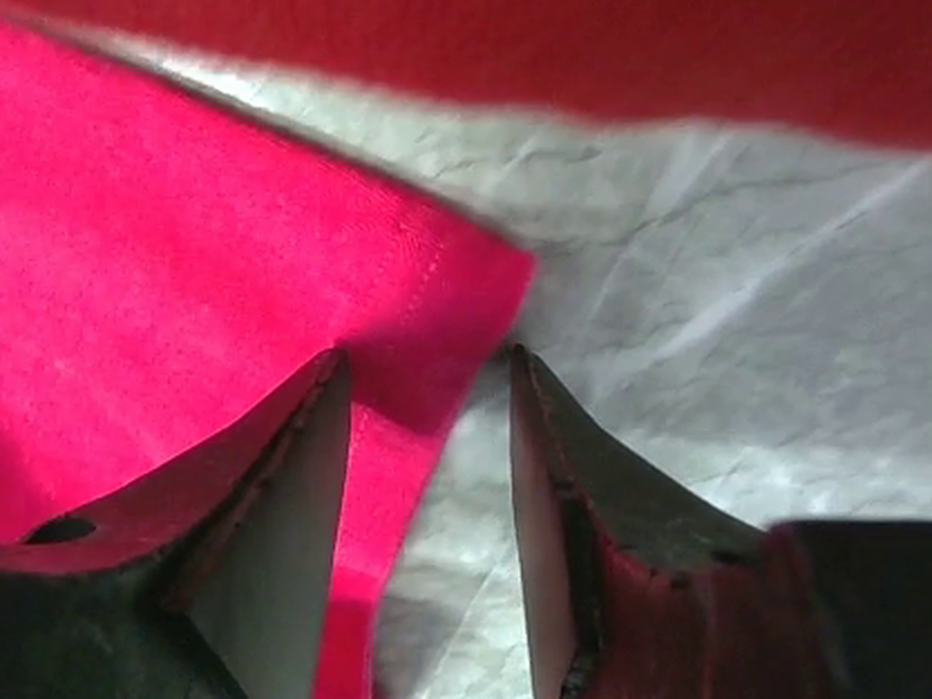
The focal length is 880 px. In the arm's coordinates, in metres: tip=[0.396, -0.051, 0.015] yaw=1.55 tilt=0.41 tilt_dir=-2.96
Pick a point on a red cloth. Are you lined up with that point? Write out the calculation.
Red cloth: pixel (21, 269)
Spot straight below the gripper: (427, 368)
Error right in the image ≈ -0.070 m
Error up in the image ≈ 0.015 m
Image right, in the arm's axes = (cos(yaw), sin(yaw)) = (cos(1.55), sin(1.55)) = (0.021, 1.000)
Image up, in the arm's axes = (-sin(yaw), cos(yaw)) = (-1.000, 0.021)
Move = error right × image right + error up × image up = -0.070 × (0.021, 1.000) + 0.015 × (-1.000, 0.021) = (-0.016, -0.070) m
New position = tip + move = (0.396, -0.051) + (-0.016, -0.070) = (0.380, -0.121) m
Length of the move = √((-0.016)² + (-0.070)²) = 0.072 m
Lined up (within 0.02 m)? 0.072 ≥ 0.02, so no
